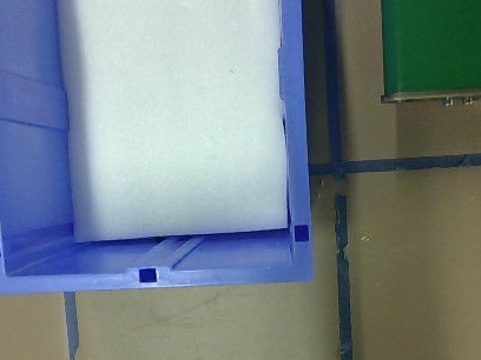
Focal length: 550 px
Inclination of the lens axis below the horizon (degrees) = 84
